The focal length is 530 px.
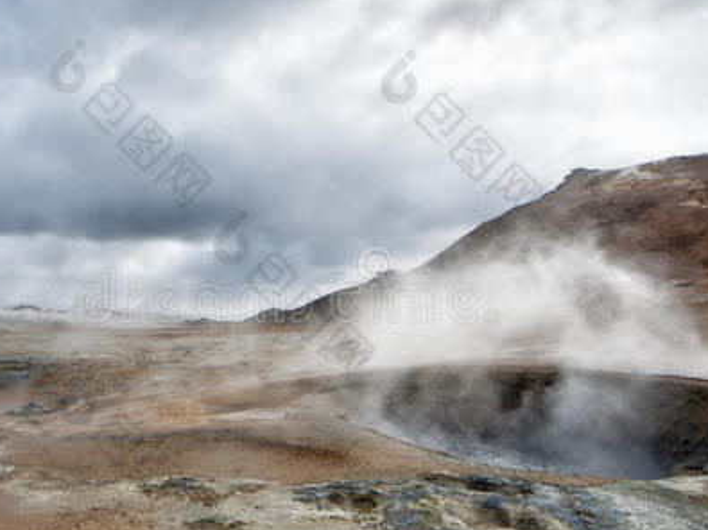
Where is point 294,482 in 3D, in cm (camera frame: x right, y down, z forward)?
(-87, 314, 738)

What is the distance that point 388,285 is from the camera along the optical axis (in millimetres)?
68522

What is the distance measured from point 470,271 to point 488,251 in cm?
726

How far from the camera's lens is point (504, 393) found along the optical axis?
13416 mm

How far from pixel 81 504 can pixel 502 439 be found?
8871 millimetres

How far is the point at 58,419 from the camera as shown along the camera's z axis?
37.5 feet

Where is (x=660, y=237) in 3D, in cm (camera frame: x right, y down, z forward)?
(2343, -201, 4427)

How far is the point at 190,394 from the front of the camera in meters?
14.8

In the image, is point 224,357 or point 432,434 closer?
point 432,434

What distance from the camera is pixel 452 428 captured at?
12685mm

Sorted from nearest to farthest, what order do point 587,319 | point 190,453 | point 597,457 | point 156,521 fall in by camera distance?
point 156,521 → point 190,453 → point 597,457 → point 587,319

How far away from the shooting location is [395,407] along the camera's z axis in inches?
540

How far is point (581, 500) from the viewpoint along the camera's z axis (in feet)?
20.6

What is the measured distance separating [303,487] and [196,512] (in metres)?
1.47

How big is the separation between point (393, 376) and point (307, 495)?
8.79 m

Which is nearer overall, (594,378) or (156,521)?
(156,521)

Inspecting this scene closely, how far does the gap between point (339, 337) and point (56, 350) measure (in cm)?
2041

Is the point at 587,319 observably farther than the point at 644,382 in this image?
Yes

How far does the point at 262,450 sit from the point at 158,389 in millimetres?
8933

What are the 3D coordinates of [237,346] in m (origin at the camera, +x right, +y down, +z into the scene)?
(-7.90, 5.54, 34.40)

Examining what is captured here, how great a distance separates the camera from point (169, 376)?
64.8ft

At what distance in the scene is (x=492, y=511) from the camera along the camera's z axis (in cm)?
599

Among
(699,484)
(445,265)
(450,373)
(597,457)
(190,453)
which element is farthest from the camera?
(445,265)
